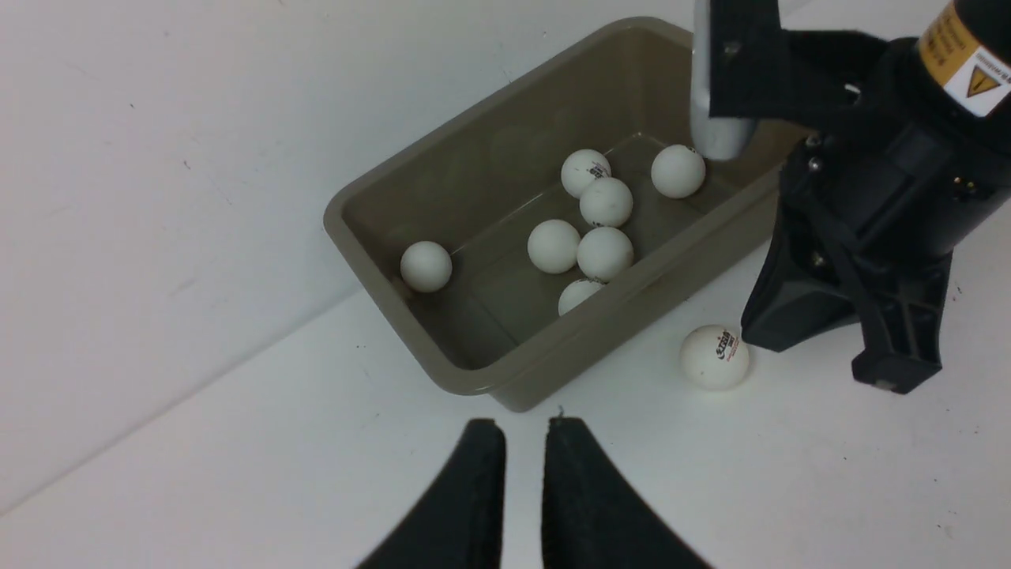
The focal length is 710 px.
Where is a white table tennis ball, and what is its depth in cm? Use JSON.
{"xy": [714, 350], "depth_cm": 41.7}
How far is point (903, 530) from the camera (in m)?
0.366
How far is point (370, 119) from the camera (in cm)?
51.2
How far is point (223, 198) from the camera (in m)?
0.486
